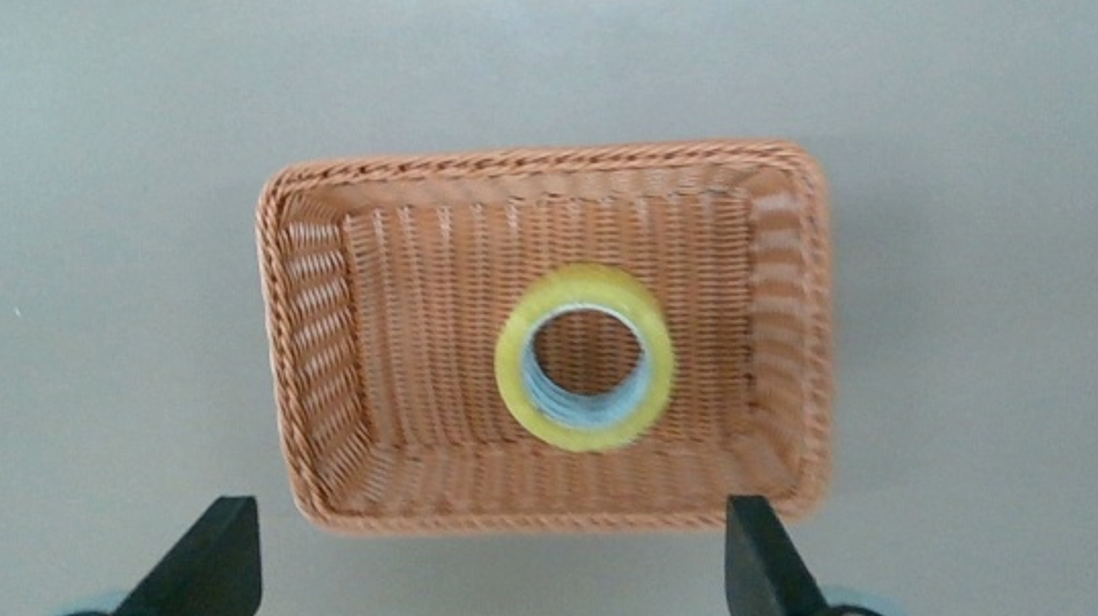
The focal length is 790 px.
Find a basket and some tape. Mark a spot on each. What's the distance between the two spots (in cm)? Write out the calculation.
Basket: at (272, 329), depth ~ 49.1 cm
Tape: at (515, 384), depth ~ 49.6 cm
Difference across the image ~ 15.5 cm
Depth difference = 49.6 - 49.1 = 0.5 cm
Distance = sqrt(difference across the image**2 + depth difference**2) = sqrt(15.5**2 + 0.5**2) = 15.5 cm
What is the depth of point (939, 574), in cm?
56.0
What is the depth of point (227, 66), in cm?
53.8
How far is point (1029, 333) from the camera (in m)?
0.53
